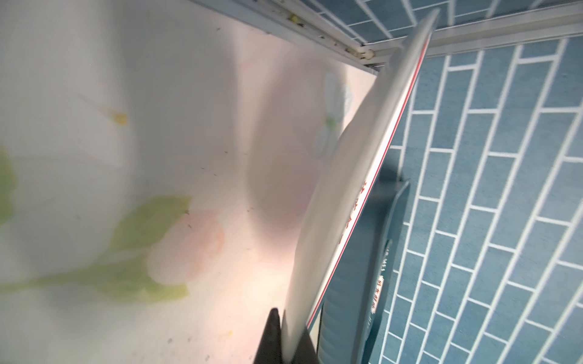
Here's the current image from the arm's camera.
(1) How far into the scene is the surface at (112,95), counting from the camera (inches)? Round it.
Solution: Around 3 in.
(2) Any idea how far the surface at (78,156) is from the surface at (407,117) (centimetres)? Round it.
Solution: Around 47 cm.
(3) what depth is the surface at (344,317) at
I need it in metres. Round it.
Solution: Around 0.29 m.
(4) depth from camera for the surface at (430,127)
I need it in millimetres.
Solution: Around 381 mm.
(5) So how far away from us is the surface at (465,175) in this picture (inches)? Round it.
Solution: Around 15 in.
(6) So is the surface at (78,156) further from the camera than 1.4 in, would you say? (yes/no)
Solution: Yes.
